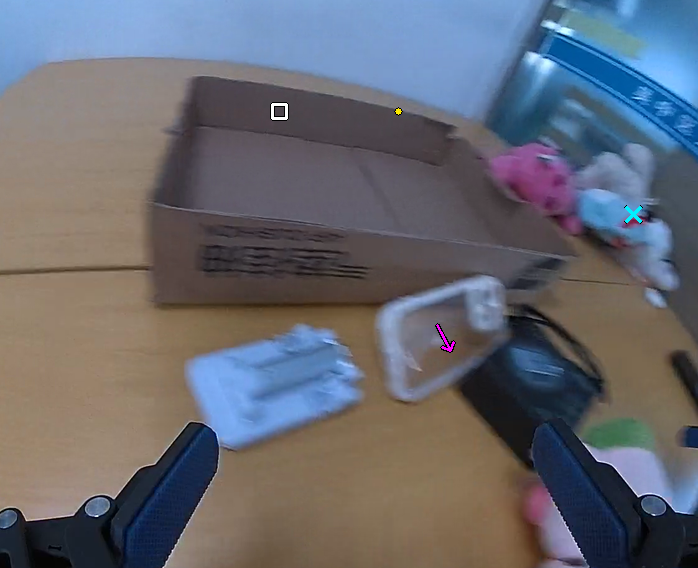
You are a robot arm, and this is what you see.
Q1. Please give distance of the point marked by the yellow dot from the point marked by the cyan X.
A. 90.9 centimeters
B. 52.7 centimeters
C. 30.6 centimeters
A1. B

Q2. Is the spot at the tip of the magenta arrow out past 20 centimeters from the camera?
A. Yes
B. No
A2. A

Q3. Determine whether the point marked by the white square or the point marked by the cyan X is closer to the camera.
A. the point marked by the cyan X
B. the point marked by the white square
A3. B

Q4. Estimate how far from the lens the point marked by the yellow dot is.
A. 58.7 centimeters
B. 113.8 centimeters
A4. A

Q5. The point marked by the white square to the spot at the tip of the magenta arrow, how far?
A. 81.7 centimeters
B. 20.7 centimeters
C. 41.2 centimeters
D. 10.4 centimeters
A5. C

